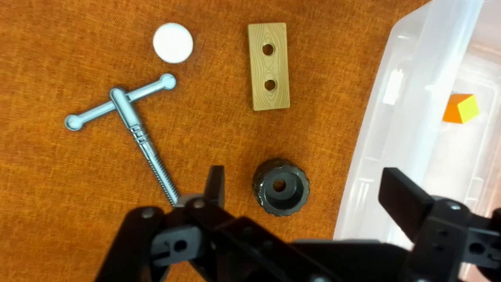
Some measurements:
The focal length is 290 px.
true width of the black nut ... 5.8 cm
the tan wood-grained block near 269,66 grasp width ... 3.9 cm
the tan wood-grained block near 269,66 len ... 8.4 cm
range to the metal T-handled screw ... 27.3 cm
the tan wood-grained block near 269,66 to the metal T-handled screw near 143,137 straight line ... 14.1 cm
